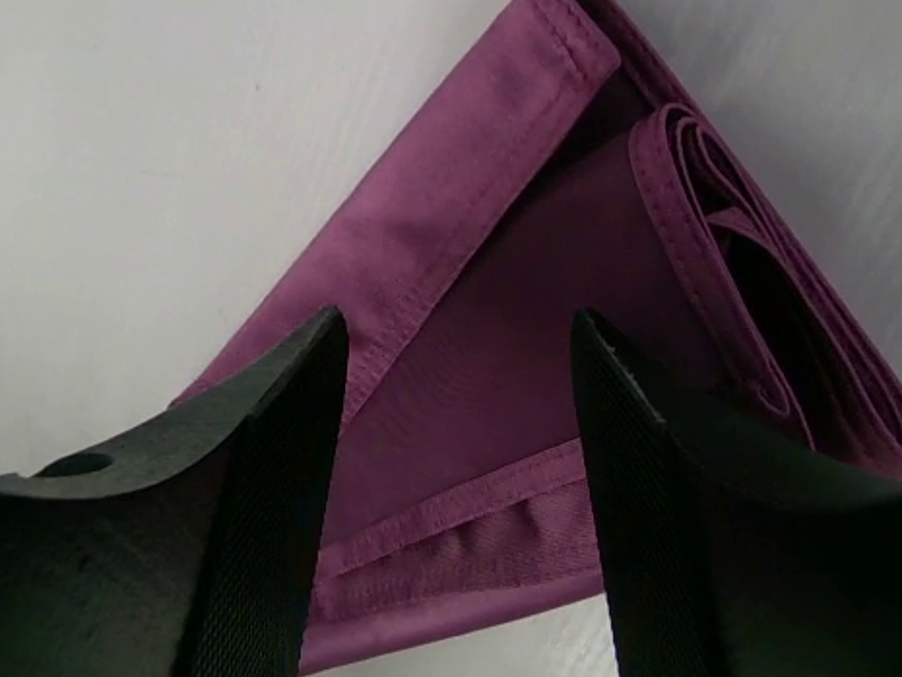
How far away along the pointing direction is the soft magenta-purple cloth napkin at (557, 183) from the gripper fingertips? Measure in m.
0.021 meters
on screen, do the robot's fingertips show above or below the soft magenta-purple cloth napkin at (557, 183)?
Below
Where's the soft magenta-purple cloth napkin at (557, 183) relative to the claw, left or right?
Right
